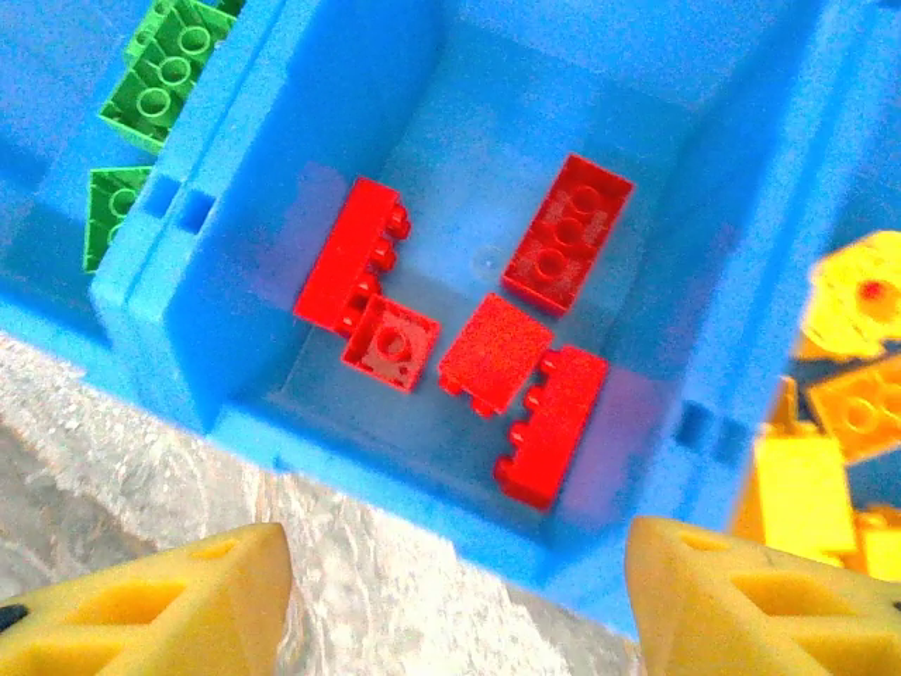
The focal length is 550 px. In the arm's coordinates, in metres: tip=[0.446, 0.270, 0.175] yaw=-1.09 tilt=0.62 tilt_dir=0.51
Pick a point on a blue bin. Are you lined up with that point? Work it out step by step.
Blue bin: at (749, 116)
Spot straight below the gripper: (463, 486)
Gap right in the picture: about 0.096 m
Gap up in the picture: about 0.120 m
Picture right, in the arm's axes = (cos(yaw), sin(yaw)) = (cos(-1.09), sin(-1.09)) = (0.462, -0.887)
Picture up, in the arm's axes = (-sin(yaw), cos(yaw)) = (0.887, 0.462)
Move = gap right * picture right + gap up * picture up = 0.096 * (0.462, -0.887) + 0.120 * (0.887, 0.462) = (0.151, -0.030) m
Goal = tip + move = (0.446, 0.270) + (0.151, -0.030) = (0.597, 0.240) m
Length of the move = sqrt(0.151^2 + (-0.030)^2) = 0.154 m
Lined up (within 0.02 m)? 0.154 >= 0.02, so no
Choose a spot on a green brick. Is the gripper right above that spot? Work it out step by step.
Green brick: at (114, 189)
Spot straight below the gripper: (463, 486)
Gap right in the picture: about -0.152 m
Gap up in the picture: about 0.129 m
Picture right, in the arm's axes = (cos(yaw), sin(yaw)) = (cos(-1.09), sin(-1.09)) = (0.462, -0.887)
Picture up, in the arm's axes = (-sin(yaw), cos(yaw)) = (0.887, 0.462)
Move = gap right * picture right + gap up * picture up = -0.152 * (0.462, -0.887) + 0.129 * (0.887, 0.462) = (0.044, 0.194) m
Goal = tip + move = (0.446, 0.270) + (0.044, 0.194) = (0.490, 0.464) m
Length of the move = sqrt(0.044^2 + 0.194^2) = 0.199 m
Lined up (within 0.02 m)? 0.199 >= 0.02, so no
